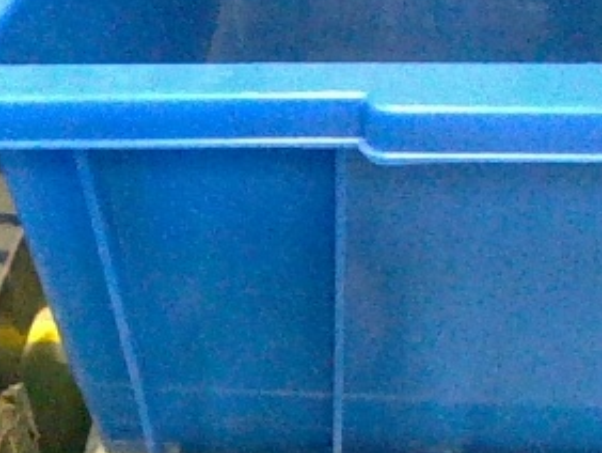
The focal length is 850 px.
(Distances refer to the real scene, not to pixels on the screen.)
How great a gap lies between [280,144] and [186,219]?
45 mm

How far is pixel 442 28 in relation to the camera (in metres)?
0.581

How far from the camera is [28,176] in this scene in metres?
0.220

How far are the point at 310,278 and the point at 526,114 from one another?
0.082m

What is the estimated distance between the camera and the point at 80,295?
25.2cm

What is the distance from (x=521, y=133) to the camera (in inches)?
7.41

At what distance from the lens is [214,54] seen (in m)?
0.555

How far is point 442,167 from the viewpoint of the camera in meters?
0.209

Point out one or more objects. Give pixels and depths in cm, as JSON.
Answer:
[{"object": "empty blue box", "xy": [436, 120], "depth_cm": 18.8}]

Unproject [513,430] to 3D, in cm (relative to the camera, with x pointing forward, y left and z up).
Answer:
(28.4, -7.2, -6.9)

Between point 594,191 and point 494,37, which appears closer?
point 594,191

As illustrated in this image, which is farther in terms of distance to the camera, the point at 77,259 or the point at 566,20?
the point at 566,20

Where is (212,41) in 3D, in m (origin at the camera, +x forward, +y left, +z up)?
(0.568, 0.059, 0.122)

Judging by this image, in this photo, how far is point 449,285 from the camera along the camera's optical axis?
0.777 ft

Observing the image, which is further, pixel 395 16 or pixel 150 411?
pixel 395 16

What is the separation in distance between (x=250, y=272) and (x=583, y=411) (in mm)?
122

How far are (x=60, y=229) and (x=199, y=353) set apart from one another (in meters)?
0.062

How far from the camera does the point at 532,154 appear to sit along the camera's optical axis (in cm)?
19.2
